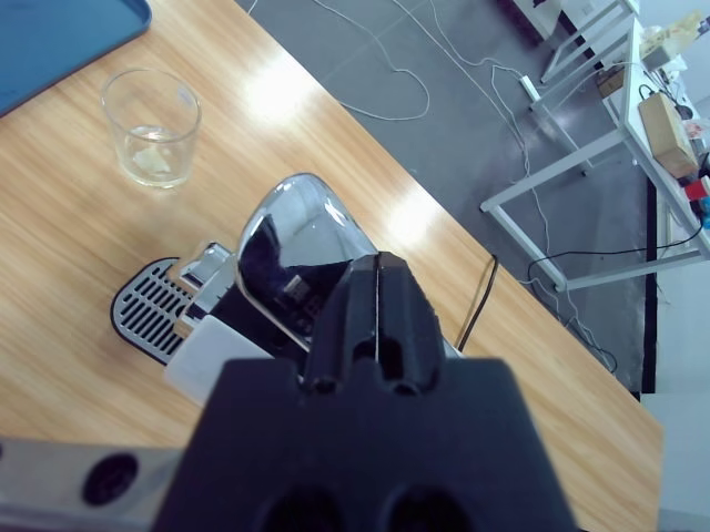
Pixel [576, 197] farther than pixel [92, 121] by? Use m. 2.16 metres.
